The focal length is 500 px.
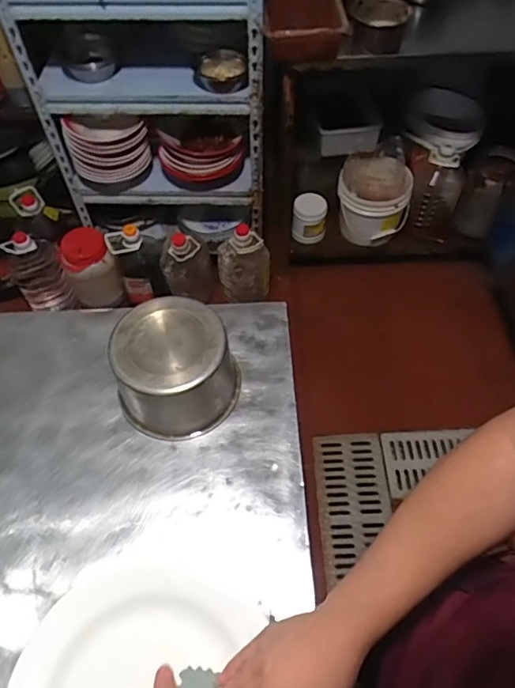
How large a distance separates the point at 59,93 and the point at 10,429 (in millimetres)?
1053

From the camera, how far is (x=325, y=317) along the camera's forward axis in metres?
2.05

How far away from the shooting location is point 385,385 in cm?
206.2

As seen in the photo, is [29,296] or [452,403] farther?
[452,403]

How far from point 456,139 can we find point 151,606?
177.3cm

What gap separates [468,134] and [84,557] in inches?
71.08

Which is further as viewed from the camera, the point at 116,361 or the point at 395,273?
the point at 395,273

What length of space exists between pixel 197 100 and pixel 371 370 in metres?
1.23

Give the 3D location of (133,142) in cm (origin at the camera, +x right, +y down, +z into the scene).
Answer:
(-36.2, -58.5, 146.5)

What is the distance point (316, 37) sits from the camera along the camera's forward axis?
1.14 metres

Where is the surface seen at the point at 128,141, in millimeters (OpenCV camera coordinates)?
(-374, -585, 1460)

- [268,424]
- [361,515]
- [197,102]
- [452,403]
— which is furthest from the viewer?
[452,403]

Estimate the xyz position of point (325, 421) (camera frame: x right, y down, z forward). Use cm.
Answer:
(28.5, 32.5, 210.1)

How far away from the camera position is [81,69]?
1357 millimetres

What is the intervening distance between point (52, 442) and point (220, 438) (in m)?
0.23

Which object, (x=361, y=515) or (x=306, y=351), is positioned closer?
(x=361, y=515)

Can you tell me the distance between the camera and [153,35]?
1.35 metres

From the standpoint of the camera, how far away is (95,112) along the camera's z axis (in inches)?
53.51

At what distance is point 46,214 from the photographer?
1.74 m

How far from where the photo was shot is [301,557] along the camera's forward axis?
0.61 m

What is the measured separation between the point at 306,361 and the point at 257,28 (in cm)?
123.9

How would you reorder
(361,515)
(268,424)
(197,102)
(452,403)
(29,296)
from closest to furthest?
(268,424) → (197,102) → (361,515) → (29,296) → (452,403)

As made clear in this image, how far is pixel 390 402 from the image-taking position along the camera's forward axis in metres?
2.07
